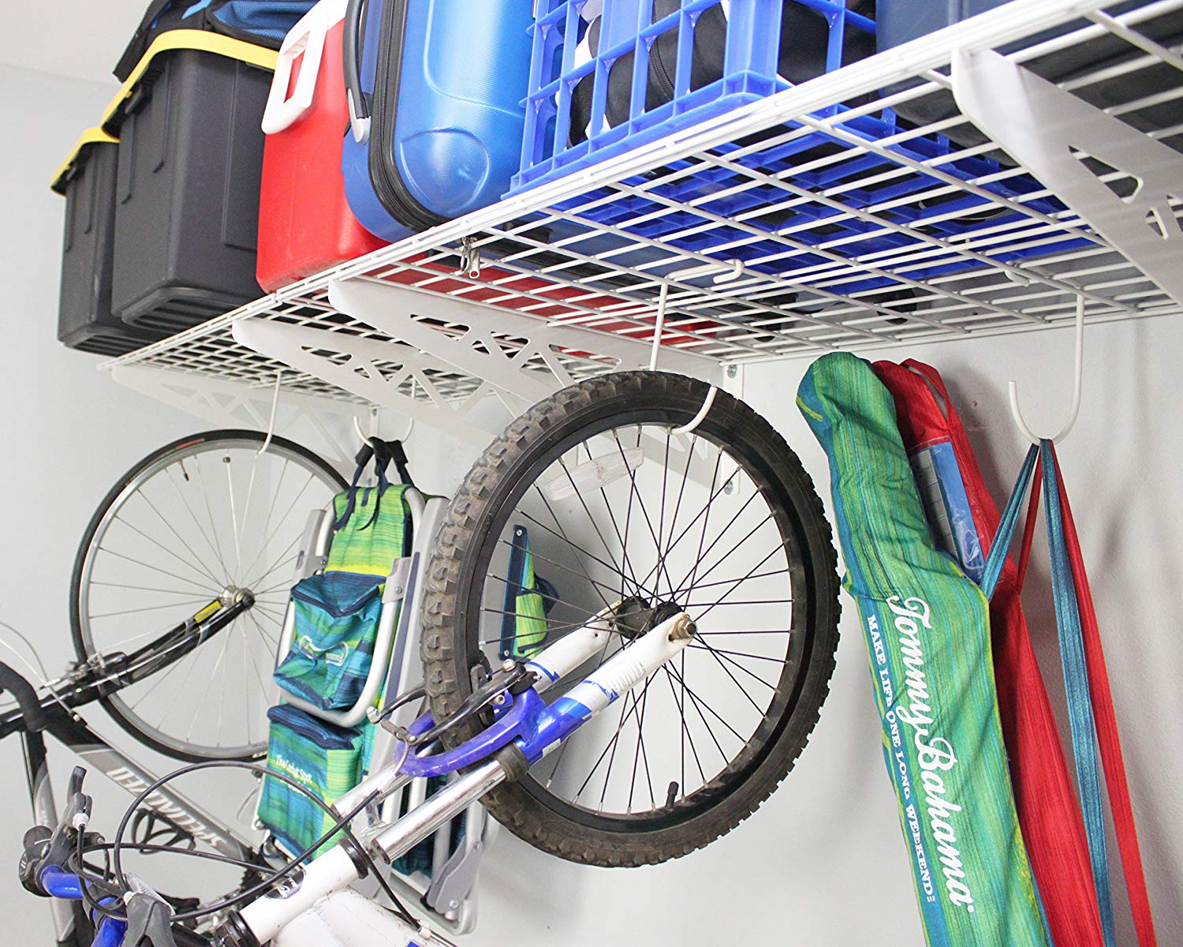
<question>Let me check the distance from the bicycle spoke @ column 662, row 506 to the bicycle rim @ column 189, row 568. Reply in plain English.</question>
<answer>The bicycle spoke @ column 662, row 506 and the bicycle rim @ column 189, row 568 sit about 4.8 feet from each other.</answer>
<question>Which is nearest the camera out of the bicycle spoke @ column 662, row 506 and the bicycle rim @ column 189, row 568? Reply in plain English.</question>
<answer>Measured from the camera, the closer of the bicycle spoke @ column 662, row 506 and the bicycle rim @ column 189, row 568 is the bicycle spoke.</answer>
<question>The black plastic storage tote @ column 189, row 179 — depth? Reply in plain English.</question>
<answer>The depth of the black plastic storage tote @ column 189, row 179 is 5.7 feet.</answer>
